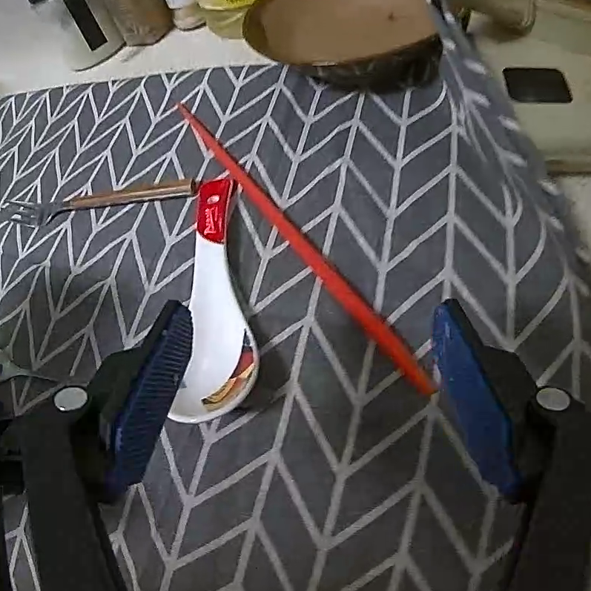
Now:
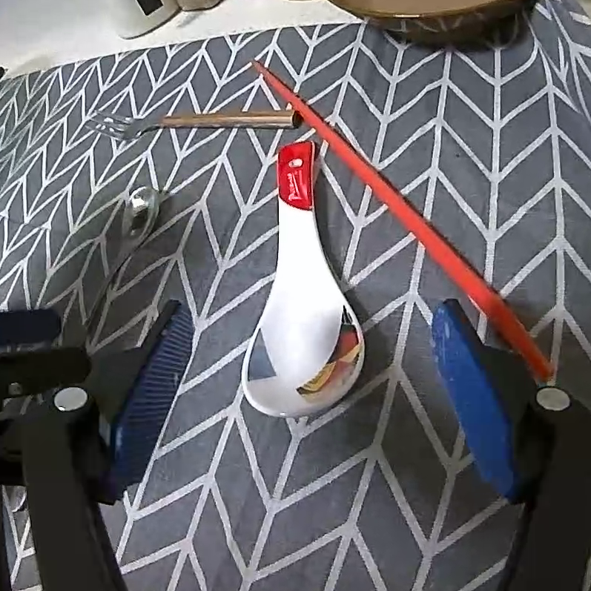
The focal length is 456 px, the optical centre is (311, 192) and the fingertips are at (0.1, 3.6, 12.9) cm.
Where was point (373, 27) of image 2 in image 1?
[294, 70]
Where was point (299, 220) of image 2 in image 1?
[211, 254]
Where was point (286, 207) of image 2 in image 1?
[202, 240]
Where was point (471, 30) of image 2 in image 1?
[384, 72]
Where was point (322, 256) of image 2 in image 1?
[231, 286]
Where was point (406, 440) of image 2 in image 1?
[302, 446]
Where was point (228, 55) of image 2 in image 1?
[163, 93]
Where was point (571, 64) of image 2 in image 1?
[466, 109]
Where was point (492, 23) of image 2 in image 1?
[406, 64]
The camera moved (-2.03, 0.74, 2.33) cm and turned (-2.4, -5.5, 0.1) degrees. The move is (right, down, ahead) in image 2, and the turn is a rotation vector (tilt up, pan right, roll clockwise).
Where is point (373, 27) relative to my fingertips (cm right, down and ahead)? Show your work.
Match in image 1: (294, 70)
Lens distortion: too large to triangulate
Depth by eye ≈ 26.3 cm
Right of the camera ≈ 3.7 cm
Down from the camera ≈ -10.0 cm
Offset = (right, down, depth) - fingertips = (3.7, -10.0, 26.3) - (0.1, 3.6, 12.9) = (3.6, -13.6, 13.4) cm
Between the fingers? no
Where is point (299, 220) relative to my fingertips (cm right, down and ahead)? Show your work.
Match in image 1: (211, 254)
Lens distortion: small
Without the rotation = (211, 254) rotated by (2.4, 5.5, -0.1) degrees = (257, 234)
Shift in x = 257 - 299 = -42 px
Pixels from centre = 257 - 311 = -54 px
Depth = (focal length * move right - pixels from centre * move ahead) / shift = (456 * (-2.03) - (-54) * 2.33) / (-42) = (-925.68 - (-125.82)) / (-42) = -799.86 / (-42) = 19.0 cm
Right of the camera = (x - centre x) * depth / focal length = (299 - 311) * 19.0 / 456 = -0.5 cm
Down from the camera = (y - centre y) * depth / focal length = (220 - 192) * 19.0 / 456 = 1.2 cm
Offset = (right, down, depth) - fingertips = (-0.5, 1.2, 19.0) - (0.1, 3.6, 12.9) = (-0.6, -2.4, 6.1) cm
Between the fingers? no
